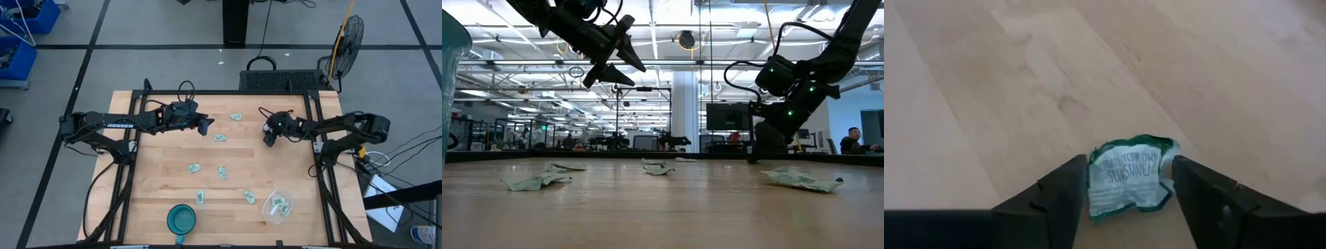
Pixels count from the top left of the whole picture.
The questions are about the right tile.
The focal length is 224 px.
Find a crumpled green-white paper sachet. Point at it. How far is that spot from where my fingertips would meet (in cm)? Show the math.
Where the fingertips would meet: at (1127, 164), depth ≈ 10.9 cm
Crumpled green-white paper sachet: at (1130, 175), depth ≈ 9.1 cm
Forward = object depth - fingertip depth = 9.1 - 10.9 = -1.8 cm
Right of the fingertips ≈ -0.1 cm
Down from the fingertips ≈ 0.2 cm
Total distance = √(forward² + right² + down²) = √((-1.8)² + (-0.1)² + 0.2²) = 1.8 cm
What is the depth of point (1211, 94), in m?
0.117
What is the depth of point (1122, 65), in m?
0.119
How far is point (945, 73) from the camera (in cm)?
11.1
